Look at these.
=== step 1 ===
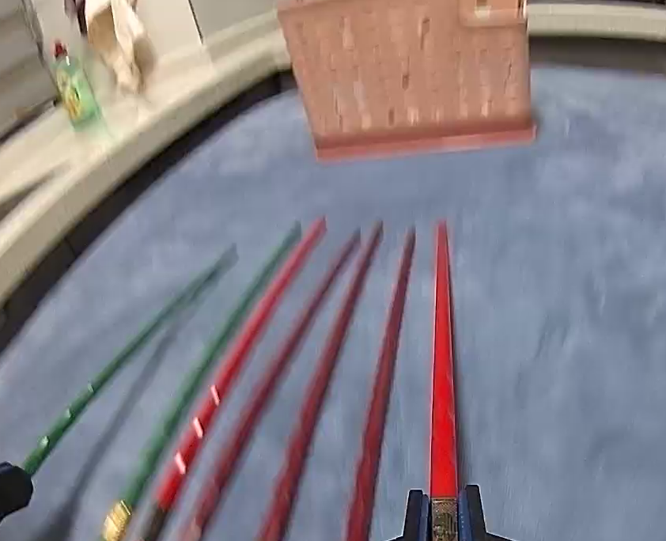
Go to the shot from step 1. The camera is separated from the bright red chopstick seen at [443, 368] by 182 mm.
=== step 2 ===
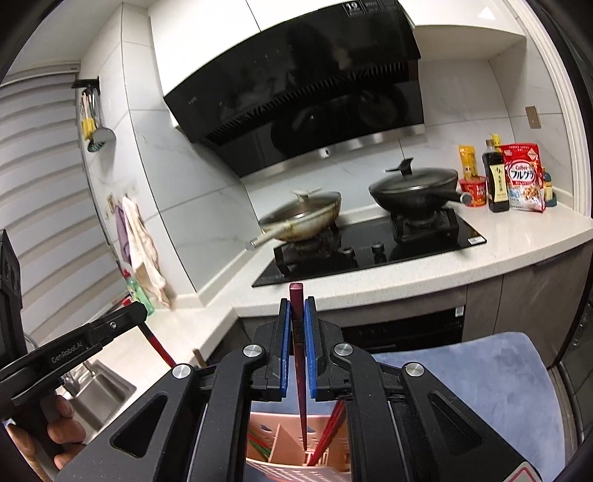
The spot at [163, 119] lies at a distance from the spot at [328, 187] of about 784 mm.
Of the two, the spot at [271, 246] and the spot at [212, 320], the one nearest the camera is the spot at [212, 320].
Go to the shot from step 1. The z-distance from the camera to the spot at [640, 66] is 607 mm.
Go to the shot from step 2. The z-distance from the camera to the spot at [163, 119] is 667 mm.
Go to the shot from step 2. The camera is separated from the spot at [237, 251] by 996 mm.
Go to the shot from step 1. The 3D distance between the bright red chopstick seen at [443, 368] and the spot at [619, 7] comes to 741 mm.
